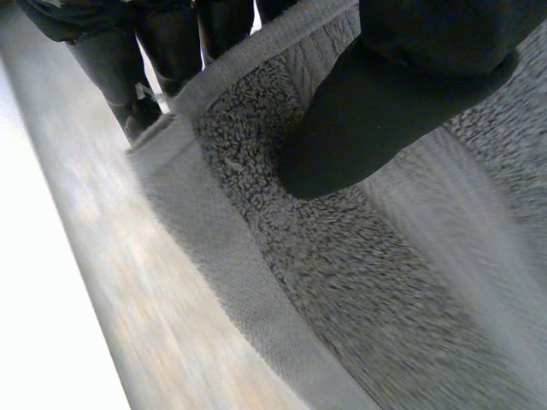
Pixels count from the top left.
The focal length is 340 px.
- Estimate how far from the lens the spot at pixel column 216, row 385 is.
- About 52.1 centimeters.
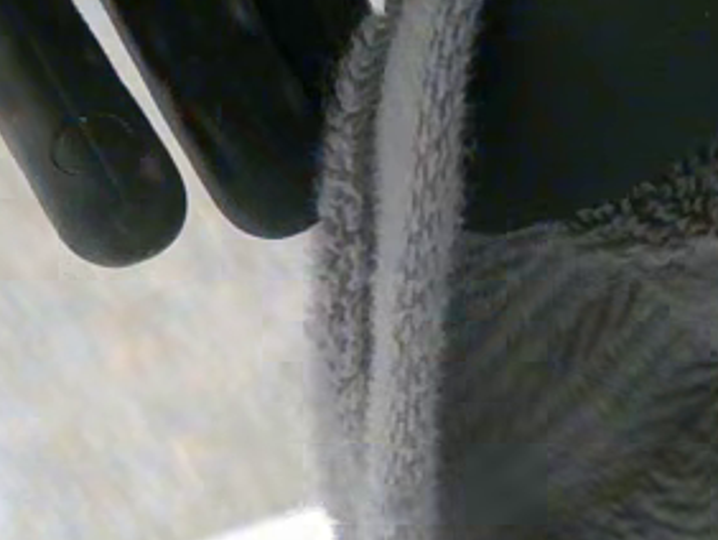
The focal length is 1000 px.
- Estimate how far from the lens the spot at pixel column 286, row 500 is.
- About 69.8 centimeters.
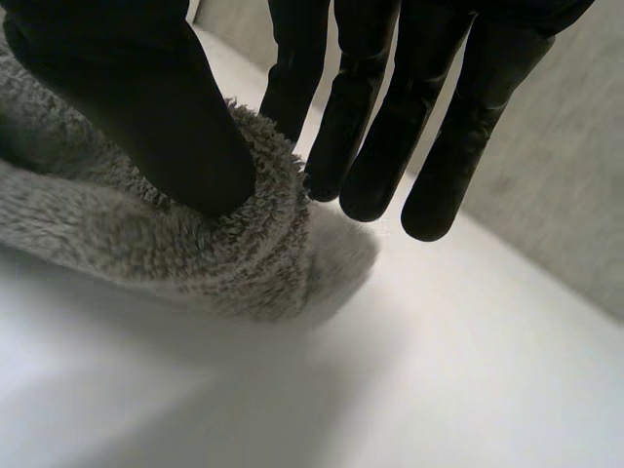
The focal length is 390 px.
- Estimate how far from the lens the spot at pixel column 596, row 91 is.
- About 51.5 centimeters.
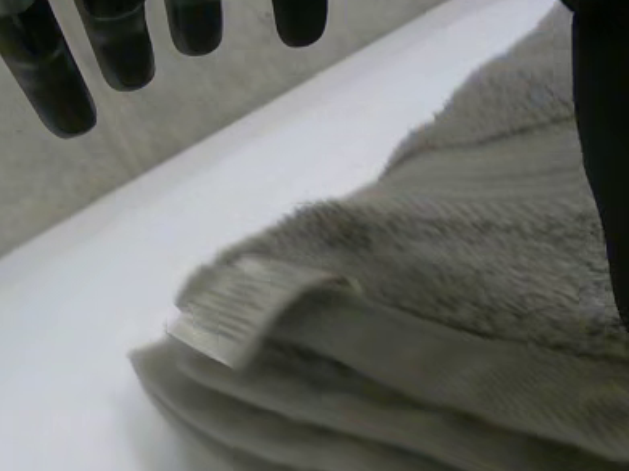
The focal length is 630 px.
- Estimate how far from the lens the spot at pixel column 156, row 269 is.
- About 38.0 centimeters.
